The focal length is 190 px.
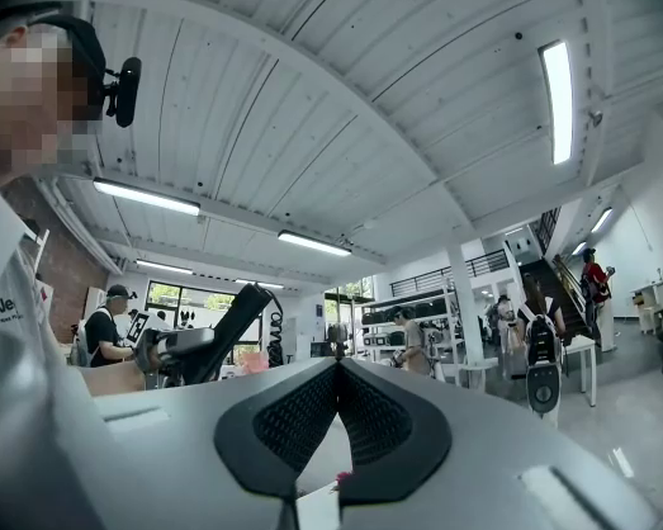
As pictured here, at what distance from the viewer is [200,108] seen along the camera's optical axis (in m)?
1.13

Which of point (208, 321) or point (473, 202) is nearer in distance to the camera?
point (473, 202)

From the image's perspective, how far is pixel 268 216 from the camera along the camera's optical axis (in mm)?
2632

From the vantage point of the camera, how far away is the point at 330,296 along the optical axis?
6.81 metres

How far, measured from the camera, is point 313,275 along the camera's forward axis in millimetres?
5212

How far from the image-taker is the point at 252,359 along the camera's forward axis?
472.6cm

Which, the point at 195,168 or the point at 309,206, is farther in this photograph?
the point at 309,206

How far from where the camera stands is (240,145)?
5.043 feet

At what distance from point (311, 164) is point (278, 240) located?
176.5 centimetres

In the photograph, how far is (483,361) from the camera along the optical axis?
2.07m

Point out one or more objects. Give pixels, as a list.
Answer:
- raised handset (233, 322)

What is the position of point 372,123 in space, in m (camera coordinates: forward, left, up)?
(1.218, -0.293, 1.050)

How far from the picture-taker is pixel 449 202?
208.6cm

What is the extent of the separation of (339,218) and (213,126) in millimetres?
1947

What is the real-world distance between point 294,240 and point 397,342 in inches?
96.55

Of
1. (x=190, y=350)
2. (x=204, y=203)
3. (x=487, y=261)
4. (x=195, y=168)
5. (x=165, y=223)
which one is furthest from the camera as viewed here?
(x=487, y=261)

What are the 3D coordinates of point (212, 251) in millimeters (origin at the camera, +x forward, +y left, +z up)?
(3614, 2448, 271)

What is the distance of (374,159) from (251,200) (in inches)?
61.83
